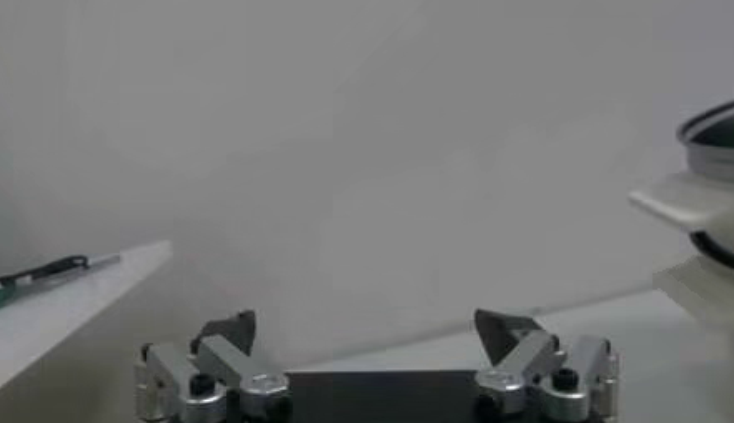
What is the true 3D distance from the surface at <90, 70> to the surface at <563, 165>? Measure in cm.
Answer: 56.8 centimeters
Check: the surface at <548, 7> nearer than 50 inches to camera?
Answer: yep
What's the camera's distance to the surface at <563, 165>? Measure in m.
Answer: 0.640 meters
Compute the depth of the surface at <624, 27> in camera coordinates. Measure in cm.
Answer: 60.4 centimeters
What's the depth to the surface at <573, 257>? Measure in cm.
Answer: 66.3 centimeters
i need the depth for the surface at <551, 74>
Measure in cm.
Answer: 61.8 centimeters
